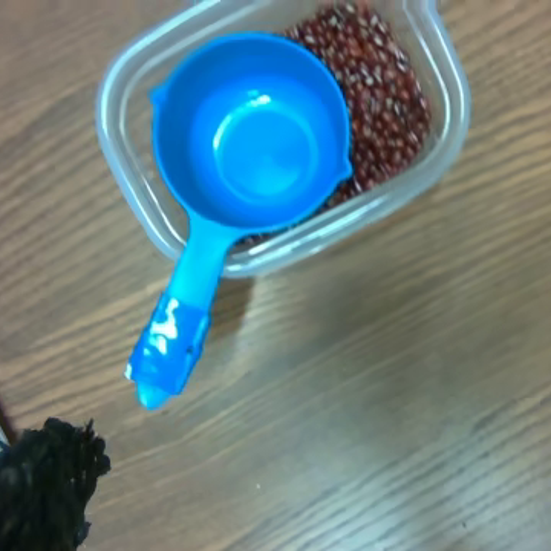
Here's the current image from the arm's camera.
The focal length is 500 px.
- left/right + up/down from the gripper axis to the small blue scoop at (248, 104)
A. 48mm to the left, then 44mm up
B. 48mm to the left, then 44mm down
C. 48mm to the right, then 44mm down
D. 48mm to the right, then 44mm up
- A
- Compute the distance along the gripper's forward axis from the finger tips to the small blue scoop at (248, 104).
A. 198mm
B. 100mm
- A
